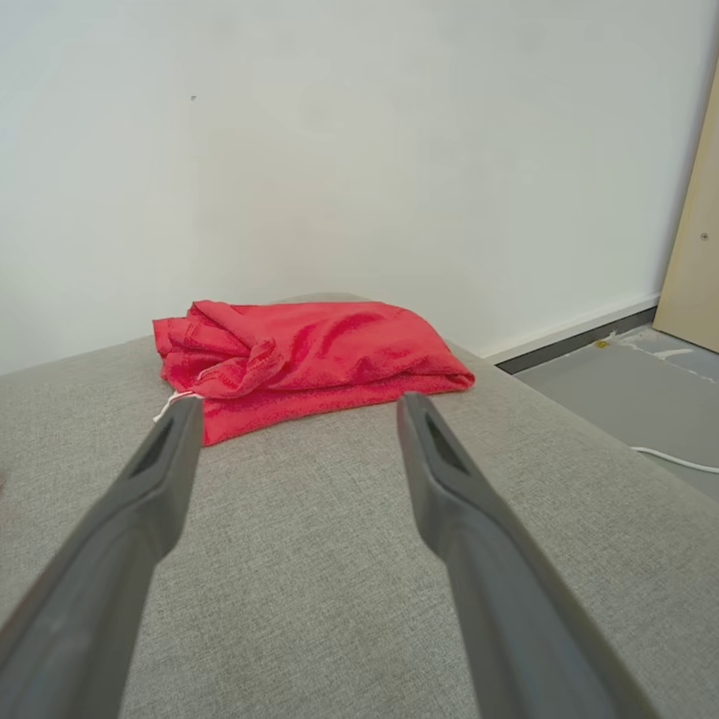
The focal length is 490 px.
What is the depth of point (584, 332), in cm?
89.4
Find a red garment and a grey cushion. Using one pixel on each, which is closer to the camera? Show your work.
Red garment: at (279, 362), depth ≈ 30.4 cm
Grey cushion: at (301, 625), depth ≈ 20.0 cm
Depths: 20.0 < 30.4
Closer to the camera: grey cushion
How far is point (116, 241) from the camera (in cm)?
56.1
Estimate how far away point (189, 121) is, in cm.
54.0
